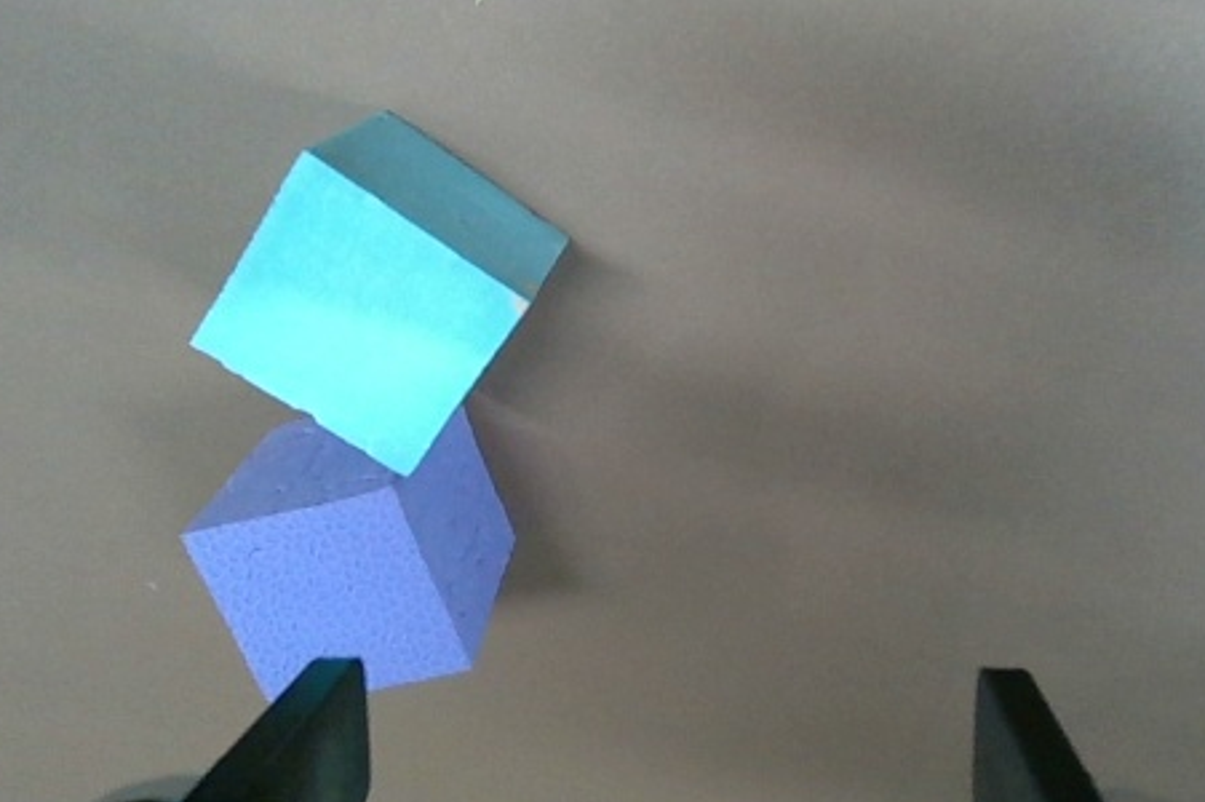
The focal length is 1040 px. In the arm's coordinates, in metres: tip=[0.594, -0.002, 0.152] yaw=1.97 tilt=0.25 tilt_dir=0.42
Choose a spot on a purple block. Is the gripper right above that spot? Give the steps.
Purple block: pixel (329, 557)
Where the gripper would land: (698, 363)
Offset right in the picture ~ -0.095 m
Offset up in the picture ~ -0.028 m
Picture right, in the arm's axes = (cos(yaw), sin(yaw)) = (cos(1.97), sin(1.97)) = (-0.389, 0.921)
Picture up, in the arm's axes = (-sin(yaw), cos(yaw)) = (-0.921, -0.389)
Move = offset right * picture right + offset up * picture up = -0.095 * (-0.389, 0.921) + (-0.028) * (-0.921, -0.389) = (0.063, -0.077) m
New position = tip + move = (0.594, -0.002) + (0.063, -0.077) = (0.657, -0.079) m
Distance to move = sqrt(0.063**2 + (-0.077)**2) = 0.099 m
Lined up (within 0.02 m)? 0.099 >= 0.02, so no
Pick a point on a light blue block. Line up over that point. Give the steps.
Light blue block: pixel (388, 271)
Where the gripper would land: (698, 363)
Offset right in the picture ~ -0.070 m
Offset up in the picture ~ 0.048 m
Picture right, in the arm's axes = (cos(yaw), sin(yaw)) = (cos(1.97), sin(1.97)) = (-0.389, 0.921)
Picture up, in the arm's axes = (-sin(yaw), cos(yaw)) = (-0.921, -0.389)
Move = offset right * picture right + offset up * picture up = -0.070 * (-0.389, 0.921) + 0.048 * (-0.921, -0.389) = (-0.017, -0.083) m
New position = tip + move = (0.594, -0.002) + (-0.017, -0.083) = (0.577, -0.085) m
Distance to move = sqrt((-0.017)**2 + (-0.083)**2) = 0.085 m
Lined up before the move (within 0.02 m)? 0.085 >= 0.02, so no
